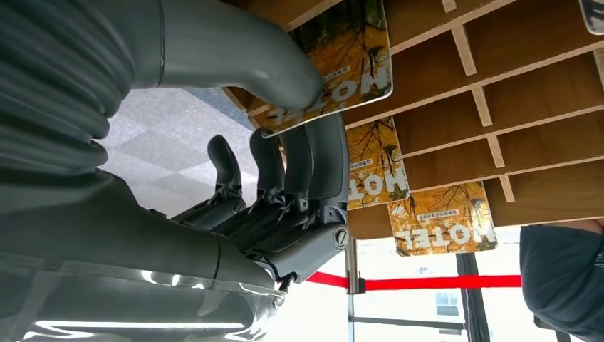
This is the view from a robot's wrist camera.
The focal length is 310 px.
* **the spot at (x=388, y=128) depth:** 0.129 metres
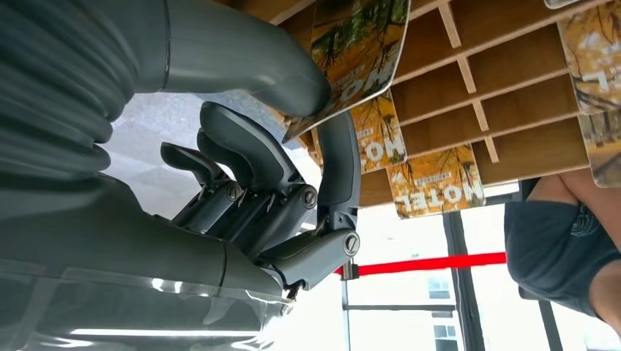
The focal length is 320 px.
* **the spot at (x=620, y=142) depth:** 0.120 metres
